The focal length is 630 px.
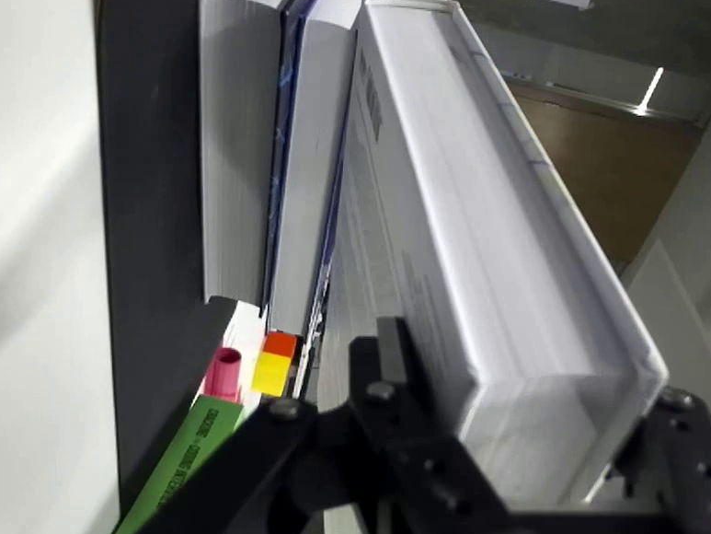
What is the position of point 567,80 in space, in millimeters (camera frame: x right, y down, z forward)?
(1337, -1174, 3999)

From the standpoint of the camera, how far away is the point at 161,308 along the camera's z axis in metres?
0.387

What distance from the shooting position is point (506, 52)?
156.40 inches

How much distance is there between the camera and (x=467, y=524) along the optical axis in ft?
0.271

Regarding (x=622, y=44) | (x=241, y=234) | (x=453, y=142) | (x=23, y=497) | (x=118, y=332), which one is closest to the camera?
(x=453, y=142)

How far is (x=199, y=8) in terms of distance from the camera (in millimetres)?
328

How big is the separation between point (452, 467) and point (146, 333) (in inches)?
12.07

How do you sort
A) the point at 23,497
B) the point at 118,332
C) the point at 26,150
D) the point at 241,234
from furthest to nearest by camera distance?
the point at 241,234 → the point at 118,332 → the point at 23,497 → the point at 26,150

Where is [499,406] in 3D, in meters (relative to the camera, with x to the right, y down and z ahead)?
(0.026, 0.025, 0.113)

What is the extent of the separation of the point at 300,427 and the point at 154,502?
36.8 centimetres

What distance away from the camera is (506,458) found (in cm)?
12.3

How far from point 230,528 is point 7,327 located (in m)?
0.162

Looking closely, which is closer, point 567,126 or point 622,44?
point 622,44

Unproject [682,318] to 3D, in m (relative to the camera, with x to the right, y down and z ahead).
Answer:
(1.675, 0.263, 3.222)

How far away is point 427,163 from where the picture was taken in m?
0.160

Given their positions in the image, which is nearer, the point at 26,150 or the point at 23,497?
the point at 26,150

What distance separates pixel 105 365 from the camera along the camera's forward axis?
31.6 centimetres

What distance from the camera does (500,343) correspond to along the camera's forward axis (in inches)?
4.53

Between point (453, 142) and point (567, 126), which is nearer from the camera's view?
point (453, 142)

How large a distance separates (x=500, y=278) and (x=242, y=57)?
265mm

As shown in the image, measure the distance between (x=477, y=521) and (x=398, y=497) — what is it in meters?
0.013

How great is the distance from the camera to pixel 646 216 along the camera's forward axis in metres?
4.239

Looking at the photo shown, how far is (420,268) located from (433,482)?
0.204ft
